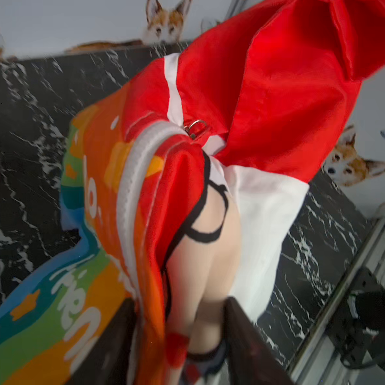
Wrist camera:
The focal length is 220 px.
Prompt: Which side of the fingers is the white zipper @ x=133, y=184 on, and how far over in cm?
Response: left 1.9 cm

Prompt: How far is the white zipper @ x=133, y=184 displaced vertically from the end effector's aim, in the end effector frame in cm?
Response: up 5.0 cm

Prompt: Along the direction of approach, how far does the white zipper @ x=133, y=184 lie ahead of the tips in cm?
Response: about 1.4 cm

